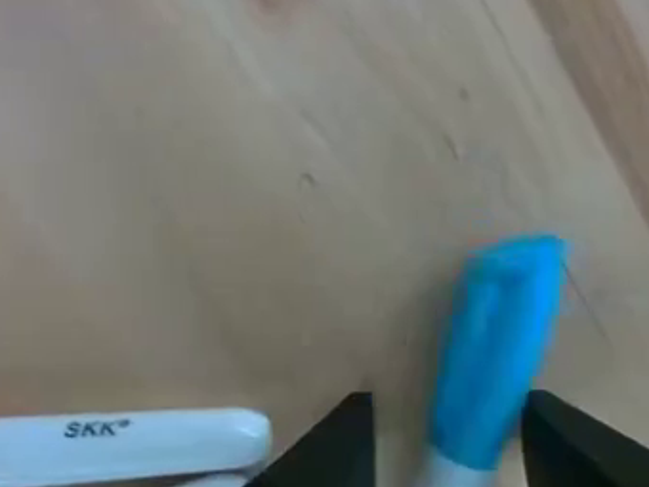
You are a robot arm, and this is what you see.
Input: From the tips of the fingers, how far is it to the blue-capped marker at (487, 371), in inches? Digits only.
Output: 0.6
